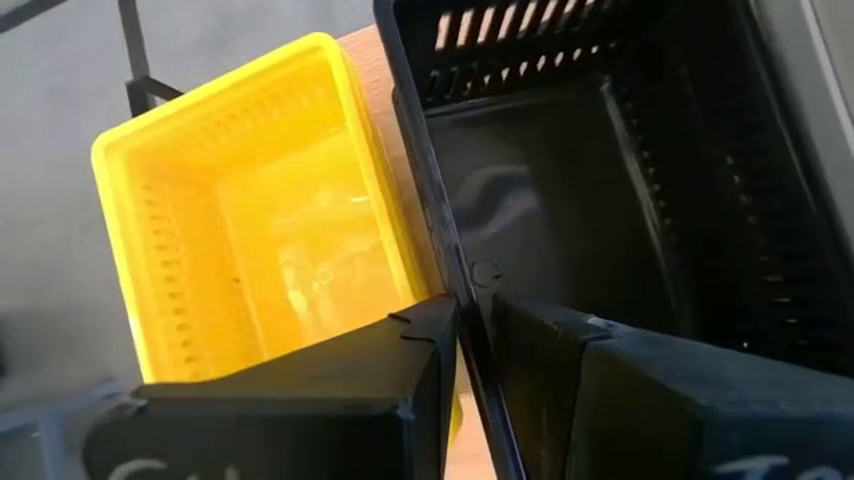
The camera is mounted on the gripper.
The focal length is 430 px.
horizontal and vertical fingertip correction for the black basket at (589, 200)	Right 6 cm, then up 1 cm
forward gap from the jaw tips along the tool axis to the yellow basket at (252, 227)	12 cm
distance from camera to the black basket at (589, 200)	20 cm
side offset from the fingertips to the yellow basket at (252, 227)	Left 11 cm
